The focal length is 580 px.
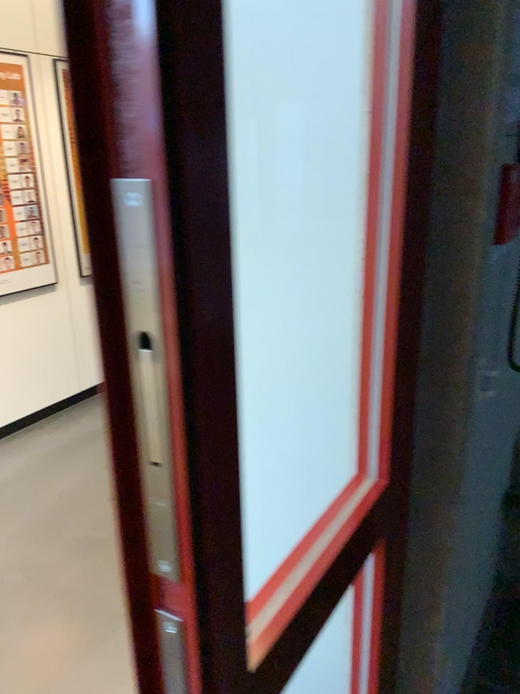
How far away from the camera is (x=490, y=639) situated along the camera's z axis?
192 cm

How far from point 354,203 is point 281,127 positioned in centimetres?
22

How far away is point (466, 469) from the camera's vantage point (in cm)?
104

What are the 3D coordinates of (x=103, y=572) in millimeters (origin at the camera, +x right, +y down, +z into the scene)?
(-624, 931, 2305)

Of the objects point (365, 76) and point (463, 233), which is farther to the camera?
point (365, 76)

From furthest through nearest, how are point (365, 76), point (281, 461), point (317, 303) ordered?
1. point (281, 461)
2. point (317, 303)
3. point (365, 76)

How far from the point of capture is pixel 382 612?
1039mm

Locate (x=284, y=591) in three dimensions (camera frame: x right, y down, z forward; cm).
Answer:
(3, 30, 69)

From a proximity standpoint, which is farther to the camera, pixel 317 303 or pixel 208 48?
pixel 317 303

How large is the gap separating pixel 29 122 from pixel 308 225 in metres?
2.73

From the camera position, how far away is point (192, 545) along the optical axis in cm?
52

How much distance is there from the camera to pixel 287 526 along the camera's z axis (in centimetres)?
136

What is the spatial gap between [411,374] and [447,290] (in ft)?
0.48

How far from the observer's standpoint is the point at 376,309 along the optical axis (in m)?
0.88

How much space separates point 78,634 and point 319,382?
1.40m

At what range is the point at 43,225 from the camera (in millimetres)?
3477

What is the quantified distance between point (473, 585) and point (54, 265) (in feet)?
9.66

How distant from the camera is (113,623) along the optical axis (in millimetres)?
2020

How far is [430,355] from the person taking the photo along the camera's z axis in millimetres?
951

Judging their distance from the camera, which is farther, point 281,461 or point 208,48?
point 281,461

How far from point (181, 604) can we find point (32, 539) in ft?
7.49

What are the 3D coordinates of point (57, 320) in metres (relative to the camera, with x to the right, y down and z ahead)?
(-1.28, -0.12, 3.64)

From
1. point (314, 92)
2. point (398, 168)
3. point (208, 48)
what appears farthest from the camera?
point (314, 92)
